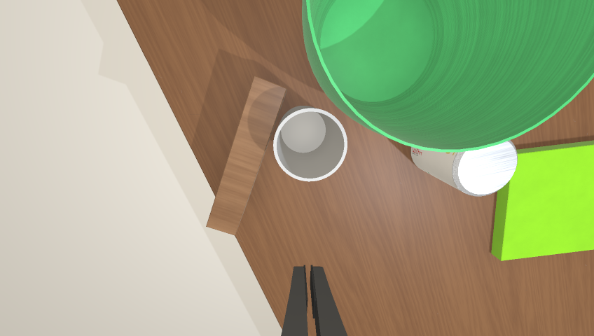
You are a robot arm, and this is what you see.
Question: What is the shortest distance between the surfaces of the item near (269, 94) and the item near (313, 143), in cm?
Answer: 0.5 cm

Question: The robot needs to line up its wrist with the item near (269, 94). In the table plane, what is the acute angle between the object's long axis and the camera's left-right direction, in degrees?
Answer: 69°

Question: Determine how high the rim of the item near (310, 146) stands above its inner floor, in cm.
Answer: 12.1 cm

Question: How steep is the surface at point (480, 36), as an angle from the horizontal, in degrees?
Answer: 79°

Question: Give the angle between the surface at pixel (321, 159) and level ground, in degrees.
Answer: 89°

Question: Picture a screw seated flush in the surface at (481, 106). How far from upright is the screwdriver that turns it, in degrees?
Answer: 86°

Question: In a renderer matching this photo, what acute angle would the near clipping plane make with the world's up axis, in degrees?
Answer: 74°

